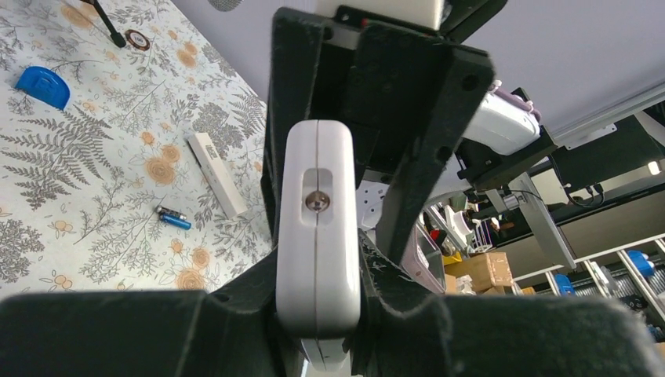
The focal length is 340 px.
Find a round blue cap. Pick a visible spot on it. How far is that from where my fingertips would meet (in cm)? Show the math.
Where the fingertips would meet: at (329, 234), depth ≈ 14.9 cm
Round blue cap: at (43, 86), depth ≈ 40.0 cm
Ahead = object depth - fingertip depth = 40.0 - 14.9 = 25.1 cm
Right of the fingertips ≈ -34.6 cm
Down from the fingertips ≈ -14.5 cm
Distance = √(ahead² + right² + down²) = √(25.1² + (-34.6)² + (-14.5)²) = 45.1 cm
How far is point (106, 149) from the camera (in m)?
0.45
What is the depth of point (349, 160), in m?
0.08
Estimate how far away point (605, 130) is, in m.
0.85
